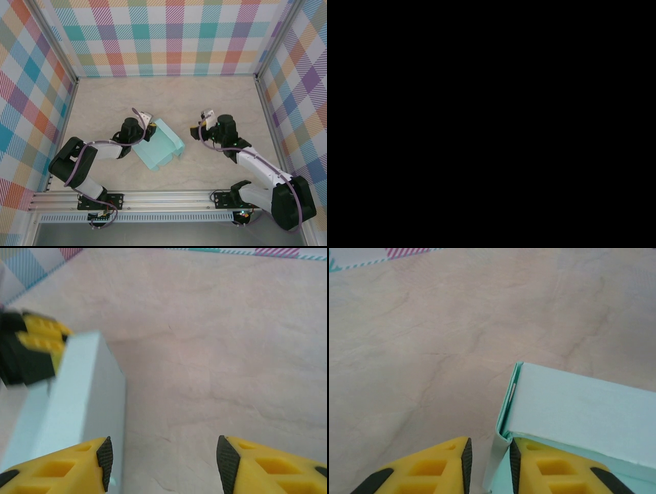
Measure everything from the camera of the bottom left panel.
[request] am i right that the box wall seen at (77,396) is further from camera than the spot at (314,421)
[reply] No.
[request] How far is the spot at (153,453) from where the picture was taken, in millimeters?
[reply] 243 millimeters.
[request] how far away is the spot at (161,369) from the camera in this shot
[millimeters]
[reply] 314 millimeters.
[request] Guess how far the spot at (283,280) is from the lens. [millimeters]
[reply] 364 millimeters.
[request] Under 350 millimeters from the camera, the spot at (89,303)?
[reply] No.
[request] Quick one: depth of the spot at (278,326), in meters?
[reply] 0.308 meters.
